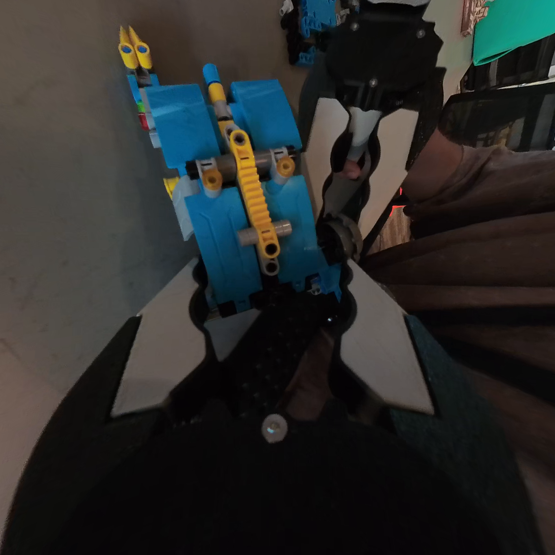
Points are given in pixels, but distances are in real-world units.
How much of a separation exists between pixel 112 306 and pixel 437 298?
0.293 m

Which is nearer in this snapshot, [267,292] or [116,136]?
[267,292]

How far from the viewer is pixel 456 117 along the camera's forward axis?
1.124 m

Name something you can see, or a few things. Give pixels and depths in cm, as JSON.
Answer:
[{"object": "gear", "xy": [342, 237], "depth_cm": 14.5}, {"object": "yellow toothed bar", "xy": [255, 198], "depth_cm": 10.0}, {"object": "blue brick model", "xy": [228, 240], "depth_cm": 10.4}]

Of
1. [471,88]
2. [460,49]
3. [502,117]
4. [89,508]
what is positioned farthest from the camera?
[471,88]

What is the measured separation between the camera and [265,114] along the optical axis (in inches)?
4.26

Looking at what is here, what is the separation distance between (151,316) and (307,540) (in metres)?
0.077

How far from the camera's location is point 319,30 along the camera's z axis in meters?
0.247

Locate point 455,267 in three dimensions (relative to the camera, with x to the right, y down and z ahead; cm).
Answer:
(19.9, -1.1, 25.9)

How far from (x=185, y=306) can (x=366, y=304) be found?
0.072 meters

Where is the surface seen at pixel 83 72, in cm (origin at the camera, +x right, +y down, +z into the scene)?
(-10.5, -11.1, 12.6)

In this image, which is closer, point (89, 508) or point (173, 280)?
point (89, 508)

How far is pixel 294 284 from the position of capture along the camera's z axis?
0.124 meters

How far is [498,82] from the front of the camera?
2.022m

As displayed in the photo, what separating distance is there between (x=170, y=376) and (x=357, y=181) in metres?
0.400

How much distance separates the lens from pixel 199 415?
0.245 feet

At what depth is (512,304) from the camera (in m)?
0.207

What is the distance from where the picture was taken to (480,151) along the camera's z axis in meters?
0.322
